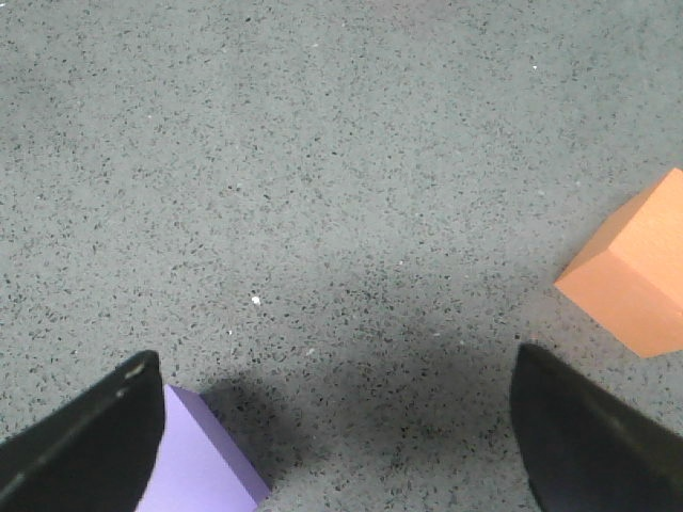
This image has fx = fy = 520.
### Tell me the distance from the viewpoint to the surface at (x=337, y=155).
around 0.320 meters

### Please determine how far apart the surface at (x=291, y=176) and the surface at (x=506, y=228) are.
around 0.130 meters

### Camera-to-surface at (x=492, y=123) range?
around 0.334 meters

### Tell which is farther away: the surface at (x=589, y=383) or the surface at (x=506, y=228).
the surface at (x=506, y=228)

